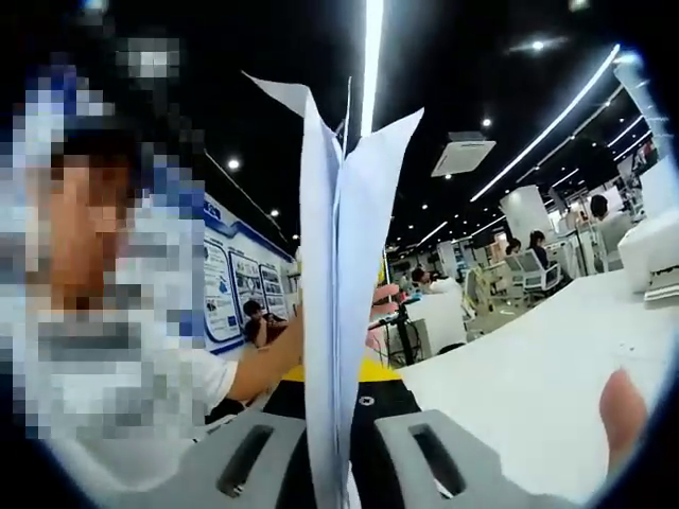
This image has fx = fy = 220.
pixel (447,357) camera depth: 40.6 cm
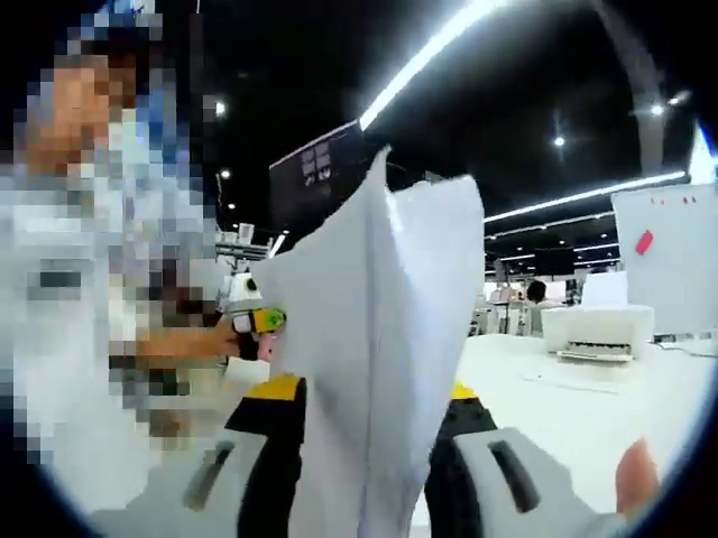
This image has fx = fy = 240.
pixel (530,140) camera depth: 202.0 cm
